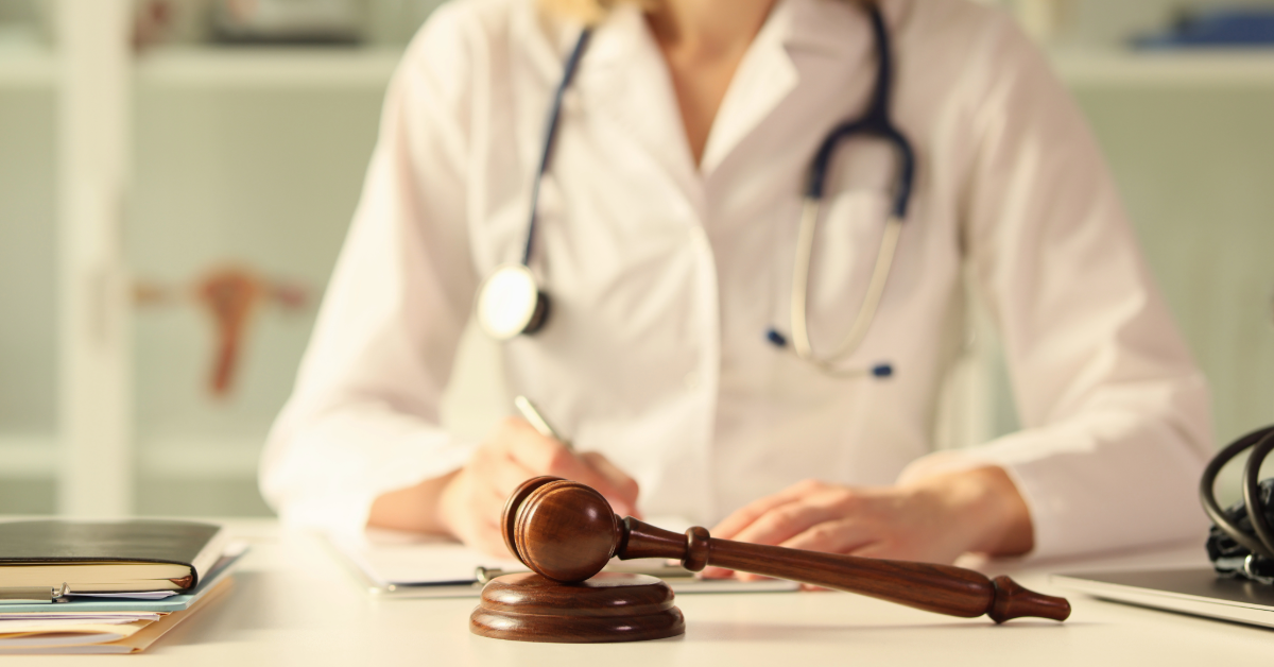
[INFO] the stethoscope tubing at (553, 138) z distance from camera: 137 centimeters
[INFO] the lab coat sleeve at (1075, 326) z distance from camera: 129 centimeters
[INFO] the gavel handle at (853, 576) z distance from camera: 83 centimeters
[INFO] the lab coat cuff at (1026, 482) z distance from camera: 109 centimeters
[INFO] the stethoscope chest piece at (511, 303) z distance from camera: 130 centimeters
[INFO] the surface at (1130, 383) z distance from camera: 124 centimeters
